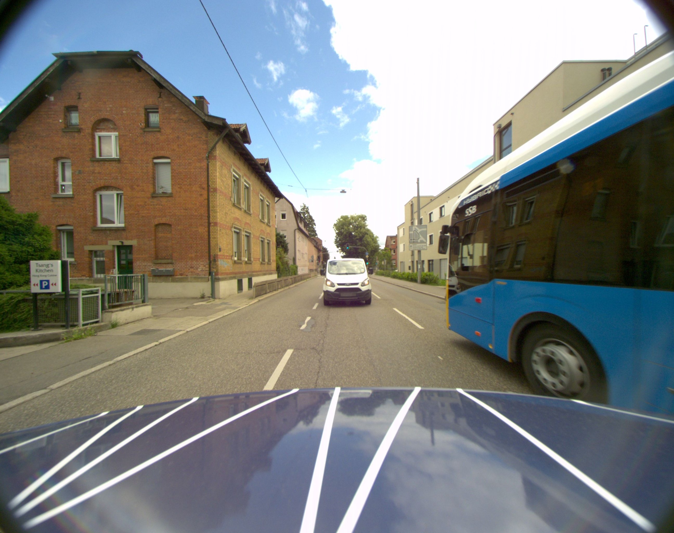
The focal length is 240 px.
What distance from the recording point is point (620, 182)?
7.10 feet

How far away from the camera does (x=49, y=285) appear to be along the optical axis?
537 centimetres

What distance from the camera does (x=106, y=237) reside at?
11.8 meters

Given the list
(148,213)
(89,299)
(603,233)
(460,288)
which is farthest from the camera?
(460,288)

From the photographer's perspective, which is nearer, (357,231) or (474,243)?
(474,243)

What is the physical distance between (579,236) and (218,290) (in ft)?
41.5

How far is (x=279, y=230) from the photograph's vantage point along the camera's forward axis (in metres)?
34.7

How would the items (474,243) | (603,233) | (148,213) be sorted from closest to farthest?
(603,233) → (474,243) → (148,213)

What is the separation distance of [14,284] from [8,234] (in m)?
1.61

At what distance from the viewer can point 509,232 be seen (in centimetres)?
311

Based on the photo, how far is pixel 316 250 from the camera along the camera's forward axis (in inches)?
2548

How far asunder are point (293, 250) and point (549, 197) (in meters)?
33.5

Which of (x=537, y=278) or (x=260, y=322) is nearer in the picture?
(x=537, y=278)

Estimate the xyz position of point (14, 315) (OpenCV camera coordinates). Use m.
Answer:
(-7.66, 1.10, 5.61)

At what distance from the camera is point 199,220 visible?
11741mm

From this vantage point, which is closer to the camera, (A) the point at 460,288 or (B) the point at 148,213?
(B) the point at 148,213

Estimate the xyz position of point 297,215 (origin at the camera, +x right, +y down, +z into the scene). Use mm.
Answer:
(-6169, -8147, 36003)

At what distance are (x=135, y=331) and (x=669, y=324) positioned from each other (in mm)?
9218

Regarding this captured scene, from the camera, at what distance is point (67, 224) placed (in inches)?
462

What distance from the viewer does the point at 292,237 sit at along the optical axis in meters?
34.7

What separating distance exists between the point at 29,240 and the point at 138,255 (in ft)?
16.3

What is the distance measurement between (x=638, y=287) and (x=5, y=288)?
1185 cm

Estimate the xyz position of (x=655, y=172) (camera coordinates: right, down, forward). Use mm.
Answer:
(2742, -830, 2047)
